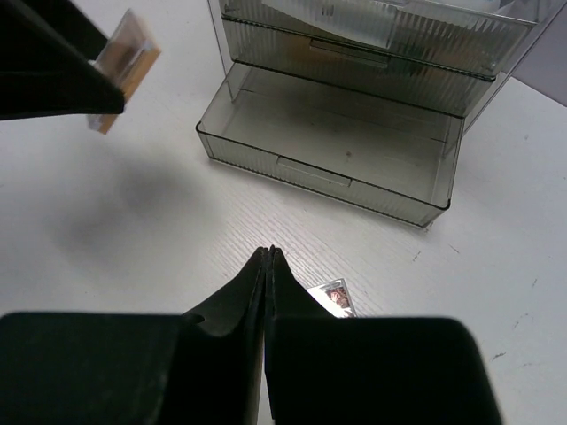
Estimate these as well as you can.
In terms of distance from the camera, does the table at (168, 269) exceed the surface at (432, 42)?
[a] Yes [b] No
[a] Yes
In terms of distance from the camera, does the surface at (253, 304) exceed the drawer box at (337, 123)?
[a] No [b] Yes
[a] No
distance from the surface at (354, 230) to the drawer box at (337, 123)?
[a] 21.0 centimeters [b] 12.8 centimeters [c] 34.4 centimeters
[b] 12.8 centimeters
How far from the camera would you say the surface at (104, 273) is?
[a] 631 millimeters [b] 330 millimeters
[b] 330 millimeters
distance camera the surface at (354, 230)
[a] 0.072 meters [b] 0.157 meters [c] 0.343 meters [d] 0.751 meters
[c] 0.343 meters
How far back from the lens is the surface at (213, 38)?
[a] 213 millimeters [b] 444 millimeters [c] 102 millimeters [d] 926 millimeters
[b] 444 millimeters
